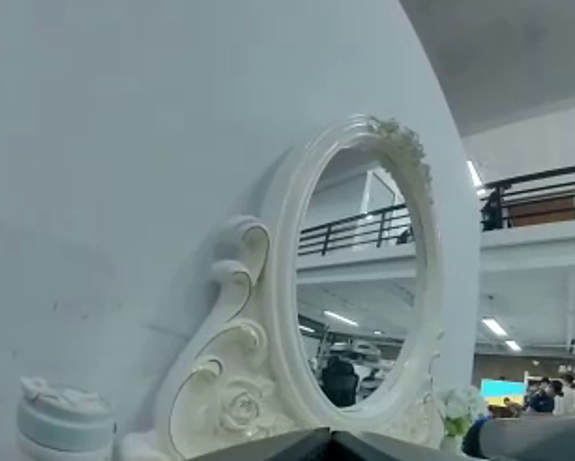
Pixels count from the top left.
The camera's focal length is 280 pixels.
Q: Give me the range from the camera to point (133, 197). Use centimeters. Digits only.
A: 35.1
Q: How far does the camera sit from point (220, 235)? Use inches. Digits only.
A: 16.2
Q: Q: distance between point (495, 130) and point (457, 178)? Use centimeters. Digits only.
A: 386.8
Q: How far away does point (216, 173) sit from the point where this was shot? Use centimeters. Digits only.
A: 42.8
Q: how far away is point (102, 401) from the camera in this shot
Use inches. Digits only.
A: 8.3
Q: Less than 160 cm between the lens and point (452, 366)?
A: Yes
